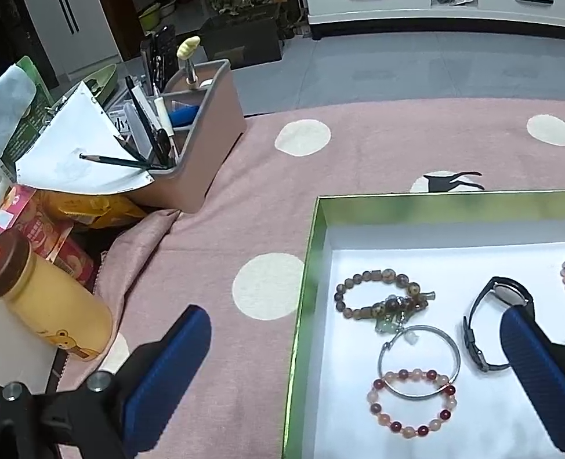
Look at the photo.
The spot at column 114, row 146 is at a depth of 14 inches.
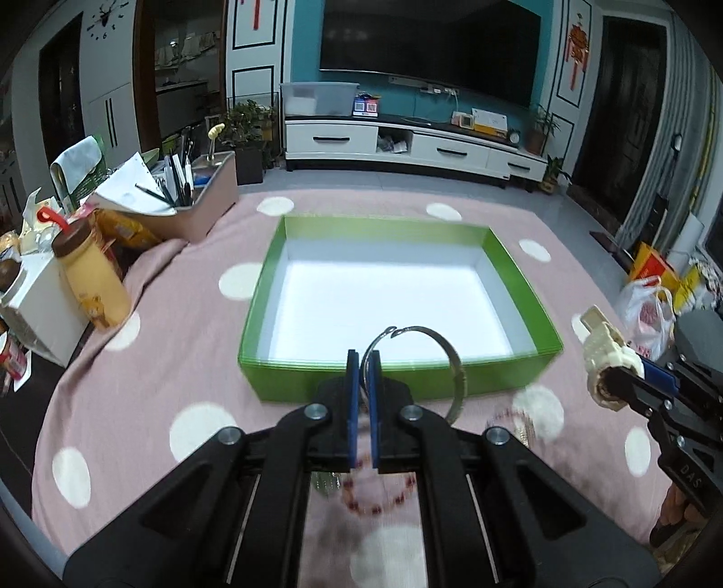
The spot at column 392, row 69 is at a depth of 59 inches.
